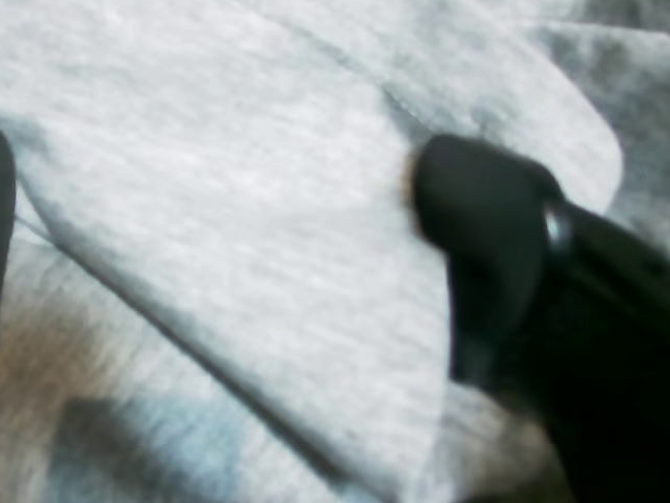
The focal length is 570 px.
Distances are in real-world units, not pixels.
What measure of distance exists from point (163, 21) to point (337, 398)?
0.258 feet

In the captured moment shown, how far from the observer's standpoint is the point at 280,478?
3.75 inches

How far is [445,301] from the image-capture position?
8.9 centimetres

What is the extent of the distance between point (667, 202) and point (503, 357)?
0.045 meters

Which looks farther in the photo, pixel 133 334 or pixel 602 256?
pixel 133 334

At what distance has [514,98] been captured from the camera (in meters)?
0.095

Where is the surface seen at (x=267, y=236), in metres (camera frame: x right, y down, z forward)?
(-0.012, -0.003, 0.098)

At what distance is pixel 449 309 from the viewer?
8.9cm

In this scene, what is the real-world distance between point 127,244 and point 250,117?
36 mm

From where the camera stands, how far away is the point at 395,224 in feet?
0.294

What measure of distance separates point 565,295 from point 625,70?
5.0 centimetres

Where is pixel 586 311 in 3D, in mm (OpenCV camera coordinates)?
(26, 6, 68)

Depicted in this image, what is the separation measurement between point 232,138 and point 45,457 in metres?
0.067

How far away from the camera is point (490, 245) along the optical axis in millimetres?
78

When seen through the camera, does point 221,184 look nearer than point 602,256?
No

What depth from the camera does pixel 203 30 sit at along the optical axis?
109 millimetres

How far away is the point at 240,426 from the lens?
0.312 feet

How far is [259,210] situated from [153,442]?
1.76 inches

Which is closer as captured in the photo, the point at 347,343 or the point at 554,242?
the point at 554,242

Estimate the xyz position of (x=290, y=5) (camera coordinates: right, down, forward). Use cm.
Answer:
(-0.9, -5.0, 11.3)

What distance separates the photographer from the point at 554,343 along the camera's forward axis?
0.073m
